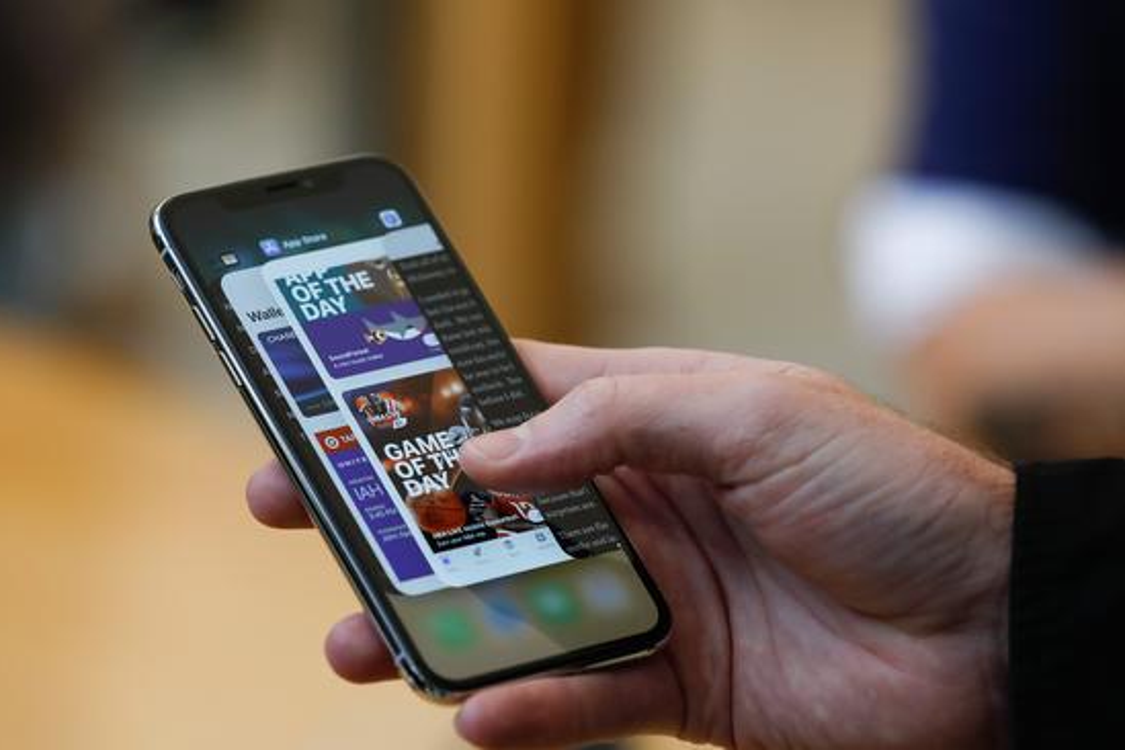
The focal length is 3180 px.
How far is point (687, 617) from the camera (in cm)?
85.3
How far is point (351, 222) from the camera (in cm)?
86.6
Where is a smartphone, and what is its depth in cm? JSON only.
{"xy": [402, 425], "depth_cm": 82.5}
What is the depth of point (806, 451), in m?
0.813
